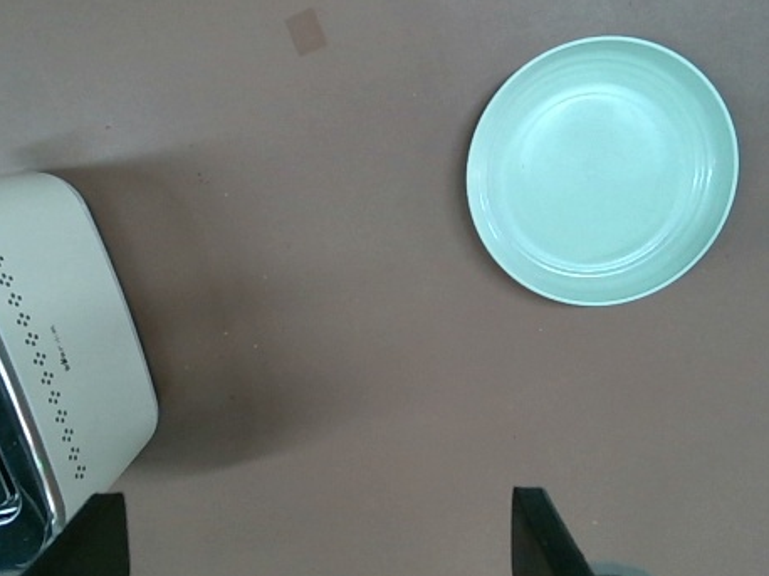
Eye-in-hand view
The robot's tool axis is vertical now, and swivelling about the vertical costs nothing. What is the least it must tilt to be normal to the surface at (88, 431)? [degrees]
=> Approximately 89 deg.
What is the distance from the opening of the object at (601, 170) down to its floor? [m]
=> Approximately 0.013 meters.
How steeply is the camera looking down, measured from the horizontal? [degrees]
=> Approximately 76 deg.
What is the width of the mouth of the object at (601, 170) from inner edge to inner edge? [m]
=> Approximately 0.185 meters.
